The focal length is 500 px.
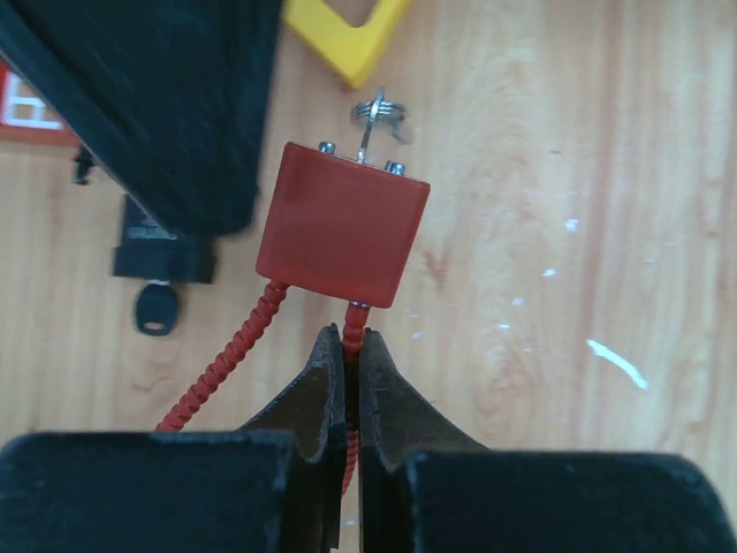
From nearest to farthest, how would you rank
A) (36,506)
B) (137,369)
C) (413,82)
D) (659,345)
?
(36,506), (659,345), (413,82), (137,369)

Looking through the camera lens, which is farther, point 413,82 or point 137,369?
point 137,369

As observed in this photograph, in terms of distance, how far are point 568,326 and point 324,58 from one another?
0.621 feet

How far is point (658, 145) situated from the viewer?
9.67 inches

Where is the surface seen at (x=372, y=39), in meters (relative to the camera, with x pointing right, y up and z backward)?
(0.002, 0.122, -0.257)

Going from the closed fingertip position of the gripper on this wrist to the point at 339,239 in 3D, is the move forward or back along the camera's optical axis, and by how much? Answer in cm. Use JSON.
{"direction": "back", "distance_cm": 4.0}

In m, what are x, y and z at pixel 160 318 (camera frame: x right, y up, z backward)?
(-0.114, -0.023, -0.270)

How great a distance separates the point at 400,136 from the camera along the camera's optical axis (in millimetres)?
269

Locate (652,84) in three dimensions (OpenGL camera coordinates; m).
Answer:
(0.140, 0.095, -0.247)

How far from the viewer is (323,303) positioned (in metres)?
0.274

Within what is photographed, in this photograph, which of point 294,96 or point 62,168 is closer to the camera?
point 294,96

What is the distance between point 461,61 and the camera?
264mm

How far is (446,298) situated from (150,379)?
179 millimetres

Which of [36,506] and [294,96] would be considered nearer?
[36,506]

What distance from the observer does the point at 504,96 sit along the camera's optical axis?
10.22 inches

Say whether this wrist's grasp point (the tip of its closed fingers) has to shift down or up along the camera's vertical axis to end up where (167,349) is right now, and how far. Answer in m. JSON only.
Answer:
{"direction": "down", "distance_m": 0.024}

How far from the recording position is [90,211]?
11.88 inches

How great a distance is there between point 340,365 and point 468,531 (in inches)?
3.26

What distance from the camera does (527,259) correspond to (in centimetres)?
25.5

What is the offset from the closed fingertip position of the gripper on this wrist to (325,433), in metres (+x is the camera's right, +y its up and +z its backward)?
(-0.002, -0.005, 0.073)

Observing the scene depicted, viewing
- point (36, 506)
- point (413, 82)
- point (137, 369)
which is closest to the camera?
point (36, 506)

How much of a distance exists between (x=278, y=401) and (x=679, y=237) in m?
0.229

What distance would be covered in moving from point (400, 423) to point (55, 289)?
0.301 m

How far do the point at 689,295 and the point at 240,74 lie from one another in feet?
0.819

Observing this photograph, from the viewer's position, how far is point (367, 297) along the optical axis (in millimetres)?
113

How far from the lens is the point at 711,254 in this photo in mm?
240

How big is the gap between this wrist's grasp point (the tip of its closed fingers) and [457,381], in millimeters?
127
